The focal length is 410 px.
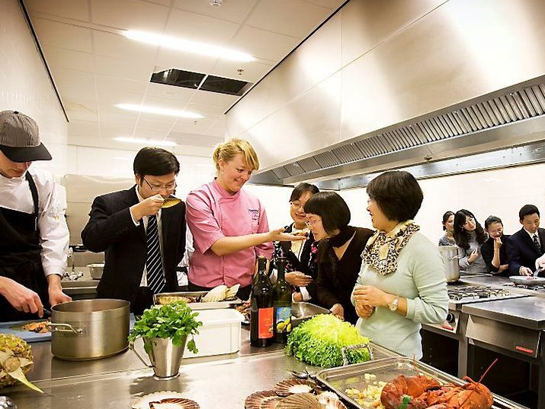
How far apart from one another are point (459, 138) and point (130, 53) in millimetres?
3626

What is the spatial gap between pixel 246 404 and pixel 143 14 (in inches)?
147

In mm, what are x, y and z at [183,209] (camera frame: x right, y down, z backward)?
(-477, 30, -2291)

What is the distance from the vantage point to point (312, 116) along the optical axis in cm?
427

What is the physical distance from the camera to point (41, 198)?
2.22m

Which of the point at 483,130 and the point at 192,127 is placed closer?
the point at 483,130

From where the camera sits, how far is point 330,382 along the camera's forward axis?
1151 mm

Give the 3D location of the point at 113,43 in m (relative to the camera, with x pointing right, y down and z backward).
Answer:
(-1.61, -1.66, -4.48)

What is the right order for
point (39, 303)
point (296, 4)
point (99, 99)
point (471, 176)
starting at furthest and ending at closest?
point (99, 99)
point (471, 176)
point (296, 4)
point (39, 303)

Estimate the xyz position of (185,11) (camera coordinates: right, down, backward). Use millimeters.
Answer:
(-751, -1704, -3775)

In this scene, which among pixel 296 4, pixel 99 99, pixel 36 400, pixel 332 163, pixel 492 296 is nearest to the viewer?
pixel 36 400

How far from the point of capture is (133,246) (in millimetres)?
2157

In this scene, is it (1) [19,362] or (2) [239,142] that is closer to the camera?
(1) [19,362]

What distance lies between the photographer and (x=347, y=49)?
143 inches

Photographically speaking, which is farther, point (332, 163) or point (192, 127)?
point (192, 127)

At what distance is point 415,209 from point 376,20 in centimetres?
210

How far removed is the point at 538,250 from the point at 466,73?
268 centimetres

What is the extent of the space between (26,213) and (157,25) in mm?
2598

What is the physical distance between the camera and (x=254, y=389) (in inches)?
46.2

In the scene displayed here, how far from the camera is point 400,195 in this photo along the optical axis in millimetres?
1783

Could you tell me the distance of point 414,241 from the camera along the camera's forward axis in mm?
1714

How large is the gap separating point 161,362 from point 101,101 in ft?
19.9

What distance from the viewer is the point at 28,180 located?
2.17m
